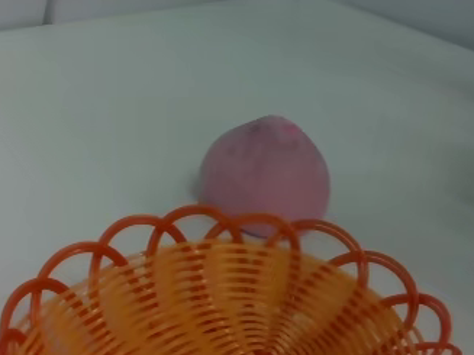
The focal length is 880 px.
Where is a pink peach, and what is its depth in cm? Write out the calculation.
Pixel: (265, 174)
Opposite edges: (203, 160), (328, 173)
Span in the image = √((328 - 203)² + (173 - 160)²) = 126 px
Physical span ≈ 6.1 cm
Distance = focal length · physical span / span in the image = 880 · 6.1 / 126 = 42.6 cm
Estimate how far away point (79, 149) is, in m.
0.47
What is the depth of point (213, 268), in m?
0.34
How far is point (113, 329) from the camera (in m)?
0.31
